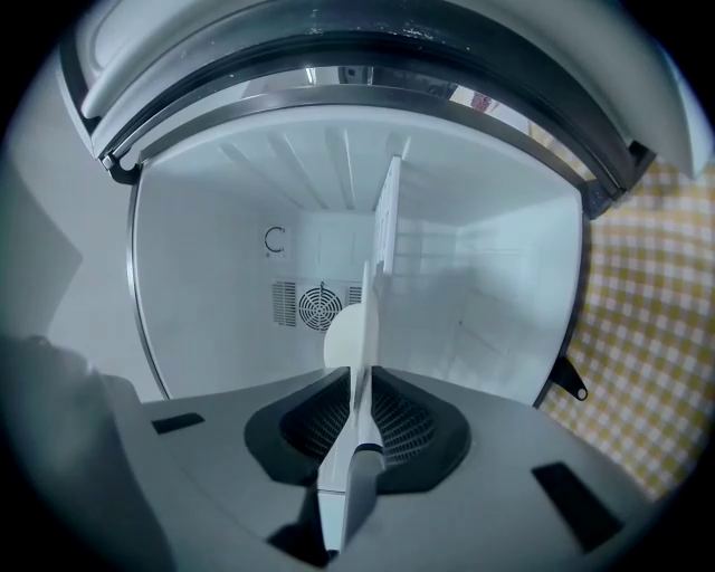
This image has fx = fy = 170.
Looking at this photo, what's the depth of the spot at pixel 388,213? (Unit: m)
Roughly 0.116 meters.
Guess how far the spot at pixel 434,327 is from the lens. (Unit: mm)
302 millimeters.
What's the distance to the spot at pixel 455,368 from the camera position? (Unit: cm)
It's about 26.8 centimeters away.
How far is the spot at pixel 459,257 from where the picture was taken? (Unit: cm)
About 27.3 centimeters from the camera.
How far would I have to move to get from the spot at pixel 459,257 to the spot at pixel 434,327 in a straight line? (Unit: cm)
Just about 13.9 centimeters.
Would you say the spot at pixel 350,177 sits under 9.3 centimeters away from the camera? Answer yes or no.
no
